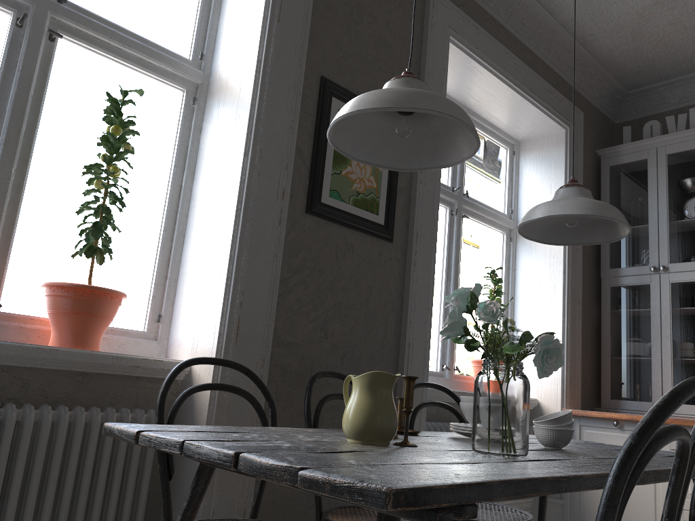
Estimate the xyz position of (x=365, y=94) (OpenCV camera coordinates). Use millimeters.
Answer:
(-18, -380, 1376)

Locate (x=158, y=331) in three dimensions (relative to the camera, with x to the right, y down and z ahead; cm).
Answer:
(-85, 28, 237)

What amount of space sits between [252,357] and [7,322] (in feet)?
2.65

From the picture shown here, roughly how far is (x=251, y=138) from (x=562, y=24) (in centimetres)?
261

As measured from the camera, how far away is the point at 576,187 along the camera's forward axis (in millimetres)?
2075

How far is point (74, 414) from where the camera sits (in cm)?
189

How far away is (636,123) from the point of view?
4.76 meters

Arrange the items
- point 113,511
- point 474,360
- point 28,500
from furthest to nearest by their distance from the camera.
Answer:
point 474,360, point 113,511, point 28,500

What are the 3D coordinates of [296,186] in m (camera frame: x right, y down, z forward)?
(-0.31, -0.30, 2.44)

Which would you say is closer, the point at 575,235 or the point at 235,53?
the point at 575,235

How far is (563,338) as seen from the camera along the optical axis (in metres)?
3.91

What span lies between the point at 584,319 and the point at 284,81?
2772mm

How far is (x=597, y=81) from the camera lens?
178 inches

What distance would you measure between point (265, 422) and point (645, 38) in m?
3.60

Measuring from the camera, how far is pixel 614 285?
419 centimetres

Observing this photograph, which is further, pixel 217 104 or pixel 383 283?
pixel 383 283

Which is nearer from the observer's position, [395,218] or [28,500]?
[28,500]

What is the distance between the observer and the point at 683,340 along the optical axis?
12.5ft

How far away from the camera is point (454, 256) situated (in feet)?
12.4

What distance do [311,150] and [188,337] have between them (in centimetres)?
90

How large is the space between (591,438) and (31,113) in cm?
334

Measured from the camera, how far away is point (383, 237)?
9.05ft

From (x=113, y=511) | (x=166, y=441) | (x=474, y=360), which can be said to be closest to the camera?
(x=166, y=441)
